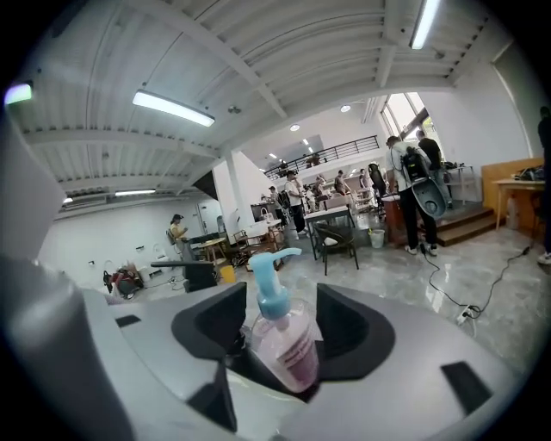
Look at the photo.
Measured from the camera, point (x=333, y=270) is 1.66 m away.
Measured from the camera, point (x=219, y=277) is 2.33 m away.
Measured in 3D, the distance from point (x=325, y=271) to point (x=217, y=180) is 3.60 m.
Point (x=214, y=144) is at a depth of 2.71 m.
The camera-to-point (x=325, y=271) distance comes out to 1.63 m.
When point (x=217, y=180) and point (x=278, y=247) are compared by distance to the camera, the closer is point (x=278, y=247).
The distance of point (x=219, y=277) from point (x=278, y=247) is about 1.34 m.
